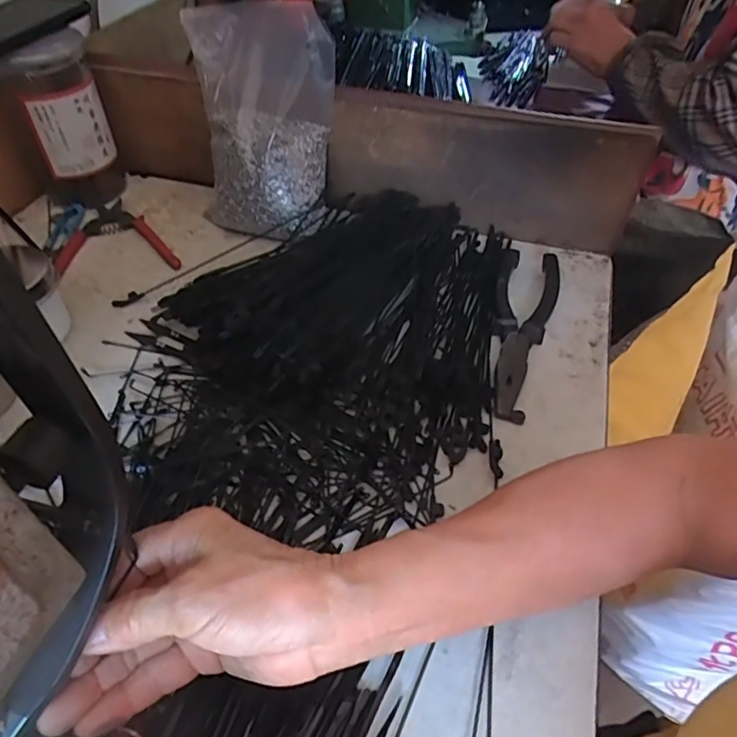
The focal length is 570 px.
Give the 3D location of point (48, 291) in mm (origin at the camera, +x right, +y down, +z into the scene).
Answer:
(-247, -59, 437)

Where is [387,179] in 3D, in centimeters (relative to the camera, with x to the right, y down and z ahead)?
(1.9, -18.8, 56.2)

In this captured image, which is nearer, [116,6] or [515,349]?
[515,349]

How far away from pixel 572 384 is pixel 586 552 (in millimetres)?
183

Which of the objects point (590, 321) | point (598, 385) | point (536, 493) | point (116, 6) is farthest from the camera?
point (116, 6)

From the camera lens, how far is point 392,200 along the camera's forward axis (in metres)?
0.537

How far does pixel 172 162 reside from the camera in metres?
0.628

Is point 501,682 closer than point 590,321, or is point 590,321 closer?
point 501,682

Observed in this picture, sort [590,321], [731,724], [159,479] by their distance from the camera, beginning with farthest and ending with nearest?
[590,321], [159,479], [731,724]

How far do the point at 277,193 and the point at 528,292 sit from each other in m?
0.246

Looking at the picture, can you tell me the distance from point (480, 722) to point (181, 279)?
413mm

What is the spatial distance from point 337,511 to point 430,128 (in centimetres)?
35.7

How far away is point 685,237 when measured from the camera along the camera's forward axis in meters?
0.616

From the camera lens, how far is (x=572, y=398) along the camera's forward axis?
16.54 inches

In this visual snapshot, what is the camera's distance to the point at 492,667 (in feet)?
0.973

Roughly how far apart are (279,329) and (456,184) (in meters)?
0.242

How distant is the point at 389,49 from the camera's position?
0.855 m

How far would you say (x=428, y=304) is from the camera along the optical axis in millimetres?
482

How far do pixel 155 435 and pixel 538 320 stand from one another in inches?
12.01

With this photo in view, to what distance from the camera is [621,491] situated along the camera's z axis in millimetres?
285

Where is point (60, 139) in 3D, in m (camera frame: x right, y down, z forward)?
(-0.297, -0.221, 0.546)

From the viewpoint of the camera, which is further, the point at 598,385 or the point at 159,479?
the point at 598,385

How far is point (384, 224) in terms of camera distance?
19.89 inches
